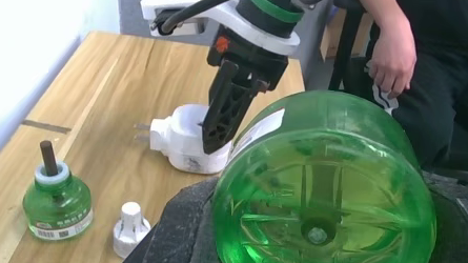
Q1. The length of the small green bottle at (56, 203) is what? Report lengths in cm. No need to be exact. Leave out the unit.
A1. 5

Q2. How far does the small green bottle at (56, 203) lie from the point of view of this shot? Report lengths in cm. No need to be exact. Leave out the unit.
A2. 28

